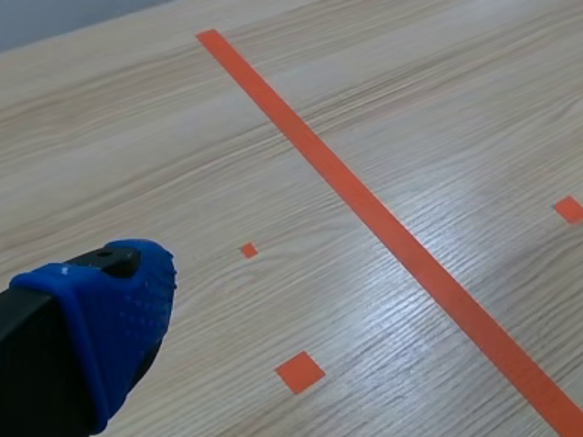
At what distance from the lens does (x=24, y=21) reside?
1.17 m

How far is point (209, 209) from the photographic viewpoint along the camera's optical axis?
0.40 metres

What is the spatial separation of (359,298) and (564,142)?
0.694 feet

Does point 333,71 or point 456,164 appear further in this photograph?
point 333,71

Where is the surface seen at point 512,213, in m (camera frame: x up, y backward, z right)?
(0.003, -0.387, 0.149)

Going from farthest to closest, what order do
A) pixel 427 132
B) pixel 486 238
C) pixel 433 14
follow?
pixel 433 14 > pixel 427 132 > pixel 486 238

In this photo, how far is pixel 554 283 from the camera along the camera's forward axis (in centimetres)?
34.9

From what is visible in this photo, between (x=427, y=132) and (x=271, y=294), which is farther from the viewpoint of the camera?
(x=427, y=132)

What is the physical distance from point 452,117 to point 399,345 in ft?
0.68

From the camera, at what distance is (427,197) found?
401mm

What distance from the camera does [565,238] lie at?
1.218 ft

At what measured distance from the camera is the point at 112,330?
9.9 centimetres

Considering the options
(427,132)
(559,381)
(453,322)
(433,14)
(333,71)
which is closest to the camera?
(559,381)

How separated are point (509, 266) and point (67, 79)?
373 millimetres

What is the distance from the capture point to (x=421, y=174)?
41.5 cm

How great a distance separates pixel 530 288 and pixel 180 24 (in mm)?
380

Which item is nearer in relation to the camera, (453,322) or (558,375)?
(558,375)

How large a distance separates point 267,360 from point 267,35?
1.034ft

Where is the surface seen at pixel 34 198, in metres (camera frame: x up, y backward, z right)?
(0.013, -0.418, -0.169)

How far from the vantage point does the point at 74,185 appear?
425 mm

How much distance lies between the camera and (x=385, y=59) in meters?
0.51

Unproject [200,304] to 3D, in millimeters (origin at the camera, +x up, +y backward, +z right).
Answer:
(-51, -356, -52)

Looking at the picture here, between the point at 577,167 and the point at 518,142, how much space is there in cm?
4.7
